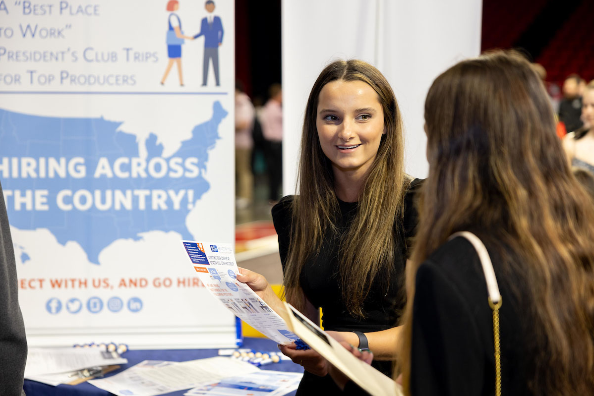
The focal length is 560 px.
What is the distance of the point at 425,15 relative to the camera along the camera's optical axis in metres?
2.40

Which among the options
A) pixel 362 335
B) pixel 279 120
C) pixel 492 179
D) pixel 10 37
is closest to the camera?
pixel 492 179

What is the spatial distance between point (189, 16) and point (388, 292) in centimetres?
148

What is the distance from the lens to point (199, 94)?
2426 millimetres

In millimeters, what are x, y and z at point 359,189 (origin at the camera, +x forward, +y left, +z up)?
(1733, -191, 26)

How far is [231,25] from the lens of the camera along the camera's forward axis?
241 cm

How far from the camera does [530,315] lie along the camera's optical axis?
865 mm

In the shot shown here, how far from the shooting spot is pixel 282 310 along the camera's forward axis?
1.07 meters

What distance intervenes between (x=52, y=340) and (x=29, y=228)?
49 cm

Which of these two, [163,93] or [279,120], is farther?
[279,120]

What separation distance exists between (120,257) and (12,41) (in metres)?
1.02

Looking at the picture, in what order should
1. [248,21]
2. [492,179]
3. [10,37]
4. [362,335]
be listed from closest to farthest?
[492,179], [362,335], [10,37], [248,21]

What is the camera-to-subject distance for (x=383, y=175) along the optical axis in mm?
1691

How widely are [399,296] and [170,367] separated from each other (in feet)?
3.10

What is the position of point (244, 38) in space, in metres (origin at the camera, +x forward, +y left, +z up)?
(14.37, 1.34, 4.05)

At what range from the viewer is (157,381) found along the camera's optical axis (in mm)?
1894

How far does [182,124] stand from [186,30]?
1.31 ft

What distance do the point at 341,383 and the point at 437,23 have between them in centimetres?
174

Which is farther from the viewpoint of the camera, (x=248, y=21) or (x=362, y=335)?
(x=248, y=21)

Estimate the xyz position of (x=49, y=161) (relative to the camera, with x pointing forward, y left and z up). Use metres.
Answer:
(2.40, 1.05, 0.16)

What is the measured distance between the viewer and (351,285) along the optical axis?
5.25 feet

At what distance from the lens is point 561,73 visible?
12.7 m

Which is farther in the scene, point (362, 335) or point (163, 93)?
point (163, 93)
